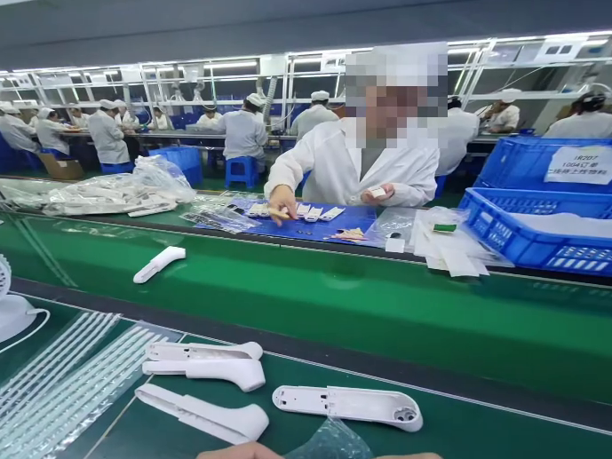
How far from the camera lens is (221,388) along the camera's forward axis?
275 millimetres

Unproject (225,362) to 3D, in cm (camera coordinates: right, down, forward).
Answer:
(-9.2, 20.6, 28.5)

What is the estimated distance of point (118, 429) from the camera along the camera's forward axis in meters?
0.22

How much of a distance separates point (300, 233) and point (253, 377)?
48.6 centimetres

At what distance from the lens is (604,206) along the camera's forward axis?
2.997 feet

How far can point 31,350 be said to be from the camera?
287mm

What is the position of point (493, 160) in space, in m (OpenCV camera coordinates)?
(1.012, -0.490, 1.828)

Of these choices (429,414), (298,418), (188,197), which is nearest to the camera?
(298,418)

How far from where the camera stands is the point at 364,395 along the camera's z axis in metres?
0.28

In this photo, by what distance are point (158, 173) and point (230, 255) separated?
444 millimetres

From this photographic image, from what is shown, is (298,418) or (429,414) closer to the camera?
(298,418)

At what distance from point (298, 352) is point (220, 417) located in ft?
0.45

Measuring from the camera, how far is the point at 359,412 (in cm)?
26.7

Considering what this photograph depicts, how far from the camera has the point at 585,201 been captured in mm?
913

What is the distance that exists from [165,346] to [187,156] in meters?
3.31

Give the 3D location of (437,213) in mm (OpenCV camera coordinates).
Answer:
(329, -48, 803)

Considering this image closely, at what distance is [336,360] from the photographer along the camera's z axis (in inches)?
13.08

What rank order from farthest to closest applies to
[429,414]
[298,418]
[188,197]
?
[188,197], [429,414], [298,418]

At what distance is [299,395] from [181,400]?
12.5 cm

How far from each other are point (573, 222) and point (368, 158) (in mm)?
597

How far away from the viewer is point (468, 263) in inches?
23.40

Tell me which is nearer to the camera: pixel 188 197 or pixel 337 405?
pixel 337 405
